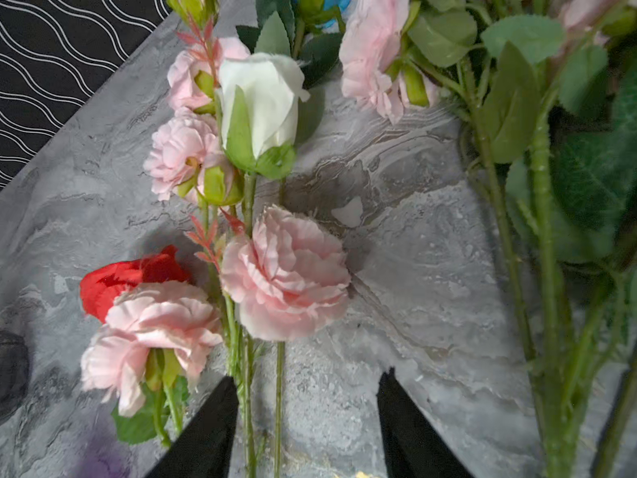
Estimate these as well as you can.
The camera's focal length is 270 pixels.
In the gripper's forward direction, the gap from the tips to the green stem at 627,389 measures 1.5 centimeters.
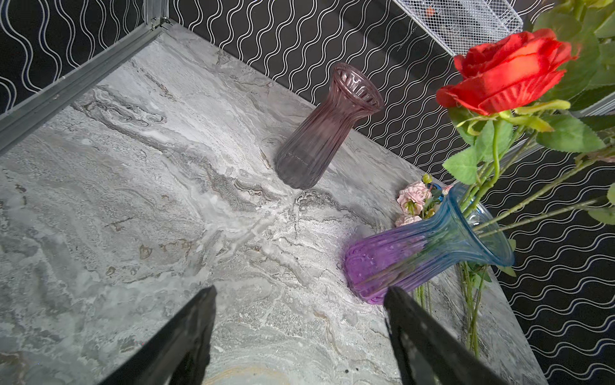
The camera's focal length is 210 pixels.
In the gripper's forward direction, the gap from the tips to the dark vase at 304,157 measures 30.6 centimeters.
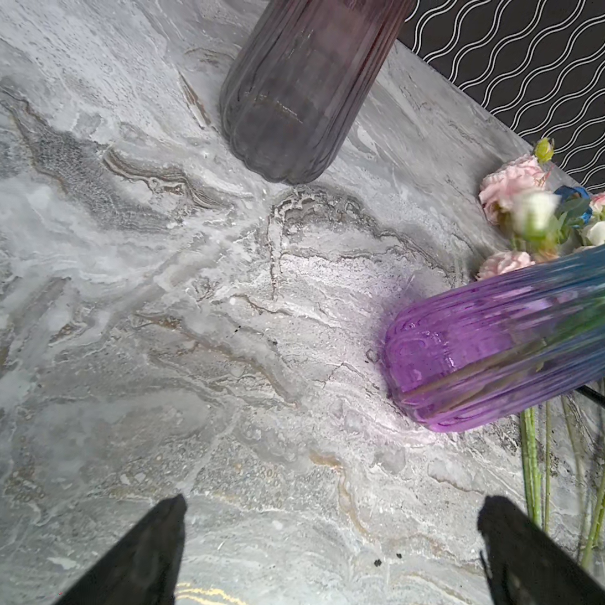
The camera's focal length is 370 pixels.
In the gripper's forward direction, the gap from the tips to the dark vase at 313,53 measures 21.9 centimeters.
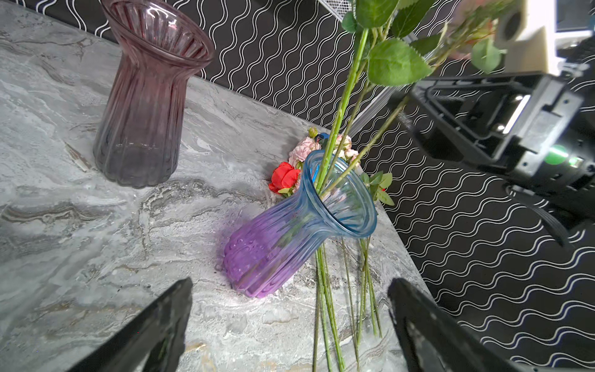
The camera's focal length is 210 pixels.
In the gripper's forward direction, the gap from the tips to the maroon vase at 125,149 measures 18.6 centimeters.
